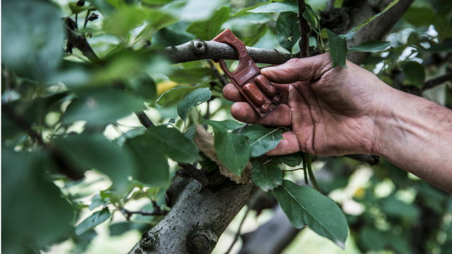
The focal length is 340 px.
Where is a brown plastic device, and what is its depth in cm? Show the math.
Location: (249, 77)
Edge pixels: (221, 33), (270, 110)
Apparent size = sqrt((270 - 221)**2 + (110 - 33)**2) = 91 px
Physical size ~ 8.4 cm
Distance from the camera = focal length * physical size / apparent size = 340 * 8.4 / 91 = 31.4 cm
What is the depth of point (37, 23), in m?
0.16
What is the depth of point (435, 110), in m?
0.36
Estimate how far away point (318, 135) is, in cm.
34.2
